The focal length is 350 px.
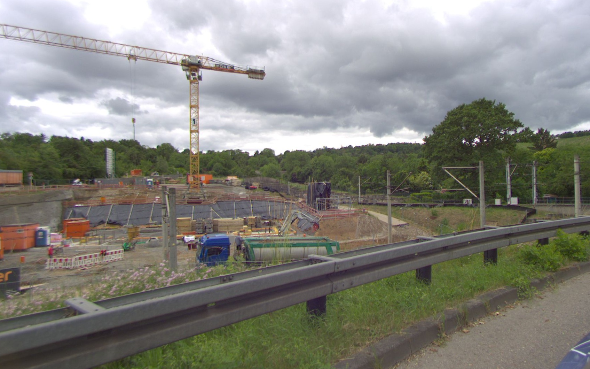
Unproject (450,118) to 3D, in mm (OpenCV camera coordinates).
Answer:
(32232, -13091, 70574)

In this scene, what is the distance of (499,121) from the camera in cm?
5989

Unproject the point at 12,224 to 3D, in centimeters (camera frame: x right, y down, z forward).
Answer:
(-3408, 459, 4279)

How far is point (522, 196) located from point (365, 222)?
129 ft

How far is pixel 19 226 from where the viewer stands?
41267 mm

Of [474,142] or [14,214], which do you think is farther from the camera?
[474,142]

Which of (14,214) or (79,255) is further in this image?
(14,214)

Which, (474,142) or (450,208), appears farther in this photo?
(474,142)

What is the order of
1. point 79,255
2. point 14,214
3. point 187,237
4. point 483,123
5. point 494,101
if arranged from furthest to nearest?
point 494,101
point 483,123
point 14,214
point 187,237
point 79,255

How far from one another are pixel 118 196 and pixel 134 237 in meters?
27.8

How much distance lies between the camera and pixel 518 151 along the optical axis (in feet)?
238

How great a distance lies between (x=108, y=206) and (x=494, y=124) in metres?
69.8

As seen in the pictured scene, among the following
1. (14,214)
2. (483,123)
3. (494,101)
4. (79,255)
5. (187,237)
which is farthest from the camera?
(494,101)

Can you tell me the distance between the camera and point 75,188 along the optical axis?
69.4m

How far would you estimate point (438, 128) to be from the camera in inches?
2682

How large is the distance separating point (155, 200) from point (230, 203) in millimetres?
14161

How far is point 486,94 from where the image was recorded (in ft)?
211

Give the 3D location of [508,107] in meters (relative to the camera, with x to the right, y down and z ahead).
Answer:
(39.94, -13.79, 63.37)

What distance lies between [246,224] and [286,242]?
32958 millimetres

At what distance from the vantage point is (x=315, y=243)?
92.6ft

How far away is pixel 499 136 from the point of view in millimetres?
61679

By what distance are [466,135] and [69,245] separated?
62.1 metres

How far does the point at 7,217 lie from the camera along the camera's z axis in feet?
157
